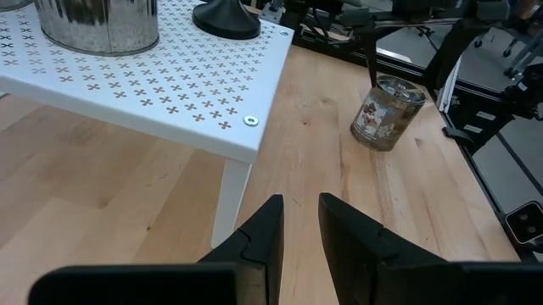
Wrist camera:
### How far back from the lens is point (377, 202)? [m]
0.342 meters

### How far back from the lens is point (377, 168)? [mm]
392 millimeters

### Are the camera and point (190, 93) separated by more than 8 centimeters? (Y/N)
Y

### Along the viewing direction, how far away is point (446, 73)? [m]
0.354 meters

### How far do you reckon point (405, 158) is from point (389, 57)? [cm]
38.5 centimeters

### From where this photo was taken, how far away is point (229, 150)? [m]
0.157 meters

